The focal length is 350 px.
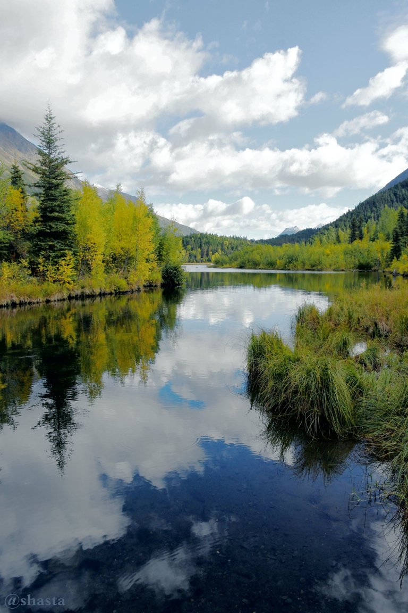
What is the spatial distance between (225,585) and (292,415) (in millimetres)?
4986

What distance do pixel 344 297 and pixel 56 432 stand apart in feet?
54.8

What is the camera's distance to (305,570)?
430 centimetres

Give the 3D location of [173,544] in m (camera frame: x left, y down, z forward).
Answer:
(0.42, 3.25, 4.75)

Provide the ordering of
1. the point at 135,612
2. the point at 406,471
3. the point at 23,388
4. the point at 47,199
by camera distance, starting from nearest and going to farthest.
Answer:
the point at 135,612 → the point at 406,471 → the point at 23,388 → the point at 47,199

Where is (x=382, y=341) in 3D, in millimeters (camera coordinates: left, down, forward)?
(-6728, 1310, 13062)

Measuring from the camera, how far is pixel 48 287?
1241 inches

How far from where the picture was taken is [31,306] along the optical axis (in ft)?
97.0

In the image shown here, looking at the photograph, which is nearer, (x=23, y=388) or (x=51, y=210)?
(x=23, y=388)

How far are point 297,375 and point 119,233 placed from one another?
3897cm

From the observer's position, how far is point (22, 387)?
11.2 meters

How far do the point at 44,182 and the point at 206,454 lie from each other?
32764mm

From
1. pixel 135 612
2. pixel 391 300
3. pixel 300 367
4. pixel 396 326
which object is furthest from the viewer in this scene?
pixel 391 300

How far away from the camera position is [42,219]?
107ft

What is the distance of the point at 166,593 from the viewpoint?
13.3 ft

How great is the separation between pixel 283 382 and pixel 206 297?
27617 millimetres

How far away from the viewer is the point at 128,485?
20.2ft

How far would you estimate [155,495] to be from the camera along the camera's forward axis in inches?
230

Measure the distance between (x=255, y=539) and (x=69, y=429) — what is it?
530 cm

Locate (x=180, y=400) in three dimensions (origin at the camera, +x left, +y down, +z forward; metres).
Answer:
(0.67, 2.74, 10.09)

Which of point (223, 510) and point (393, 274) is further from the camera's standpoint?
point (393, 274)

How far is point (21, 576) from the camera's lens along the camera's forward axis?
171 inches
